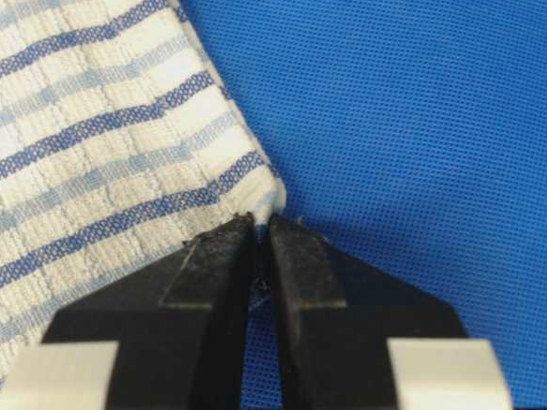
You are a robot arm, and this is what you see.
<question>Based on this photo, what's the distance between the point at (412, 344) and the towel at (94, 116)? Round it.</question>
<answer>12 cm</answer>
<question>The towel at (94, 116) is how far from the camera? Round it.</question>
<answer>17 cm</answer>
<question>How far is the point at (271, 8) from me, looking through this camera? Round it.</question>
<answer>19 cm</answer>
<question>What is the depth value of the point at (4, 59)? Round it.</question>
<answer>17 cm</answer>
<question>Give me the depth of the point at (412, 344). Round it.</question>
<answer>8 cm</answer>
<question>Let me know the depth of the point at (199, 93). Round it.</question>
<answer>17 cm</answer>
